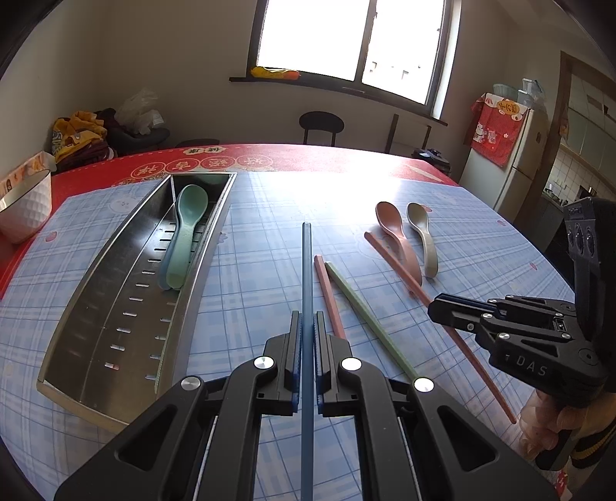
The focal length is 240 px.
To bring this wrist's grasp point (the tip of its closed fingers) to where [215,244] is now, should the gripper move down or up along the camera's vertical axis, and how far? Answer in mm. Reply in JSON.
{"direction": "up", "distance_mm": 46}

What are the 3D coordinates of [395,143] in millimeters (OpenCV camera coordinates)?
(621, -779, 1430)

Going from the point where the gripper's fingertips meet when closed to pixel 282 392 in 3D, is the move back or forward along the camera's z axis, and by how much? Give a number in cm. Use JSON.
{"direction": "back", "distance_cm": 6.1}

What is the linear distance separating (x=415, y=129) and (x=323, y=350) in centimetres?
178.4

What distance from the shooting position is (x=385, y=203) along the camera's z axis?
12.18 inches

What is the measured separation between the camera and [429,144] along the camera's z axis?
1.496 metres

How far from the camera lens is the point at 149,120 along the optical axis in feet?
2.347

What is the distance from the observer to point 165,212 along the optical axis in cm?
25.5

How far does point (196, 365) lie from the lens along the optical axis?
0.132 meters

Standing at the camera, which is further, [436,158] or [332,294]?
[436,158]

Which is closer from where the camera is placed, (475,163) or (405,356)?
(405,356)

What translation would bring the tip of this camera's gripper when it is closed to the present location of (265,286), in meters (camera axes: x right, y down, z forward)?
(-0.034, -0.009, 0.065)

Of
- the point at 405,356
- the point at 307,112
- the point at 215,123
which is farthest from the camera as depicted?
the point at 307,112

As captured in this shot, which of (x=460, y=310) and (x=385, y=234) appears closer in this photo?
(x=460, y=310)

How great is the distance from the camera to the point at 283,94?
1.042 m

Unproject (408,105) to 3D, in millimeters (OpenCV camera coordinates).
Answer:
(738, -1086, 1343)

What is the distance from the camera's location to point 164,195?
9.77 inches

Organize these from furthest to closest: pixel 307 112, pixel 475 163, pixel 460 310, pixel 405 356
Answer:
pixel 475 163
pixel 307 112
pixel 405 356
pixel 460 310

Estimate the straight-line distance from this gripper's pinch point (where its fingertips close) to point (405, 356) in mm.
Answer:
91

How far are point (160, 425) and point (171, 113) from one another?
1318 millimetres

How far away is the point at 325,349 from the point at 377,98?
1560mm

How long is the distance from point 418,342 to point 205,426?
0.169 metres

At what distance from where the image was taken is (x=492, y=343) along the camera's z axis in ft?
0.314

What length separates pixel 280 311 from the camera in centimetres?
17.9

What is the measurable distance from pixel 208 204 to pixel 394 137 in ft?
5.016

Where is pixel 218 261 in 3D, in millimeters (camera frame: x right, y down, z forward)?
(-82, 4, 210)

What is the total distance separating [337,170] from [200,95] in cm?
97.8
